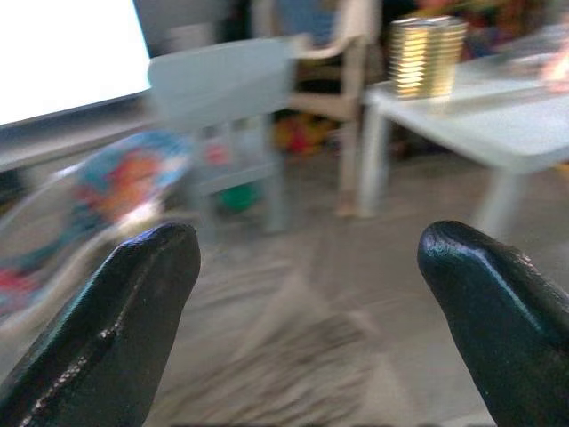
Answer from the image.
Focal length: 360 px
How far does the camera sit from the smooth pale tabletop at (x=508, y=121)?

Depth: 84.4 centimeters.

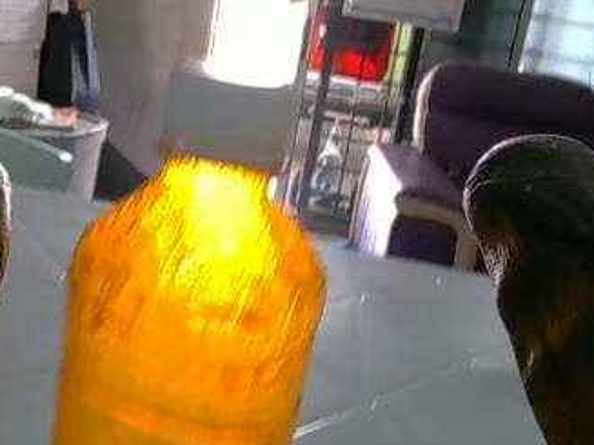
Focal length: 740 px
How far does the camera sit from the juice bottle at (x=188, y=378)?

Depth: 12.8 centimeters.

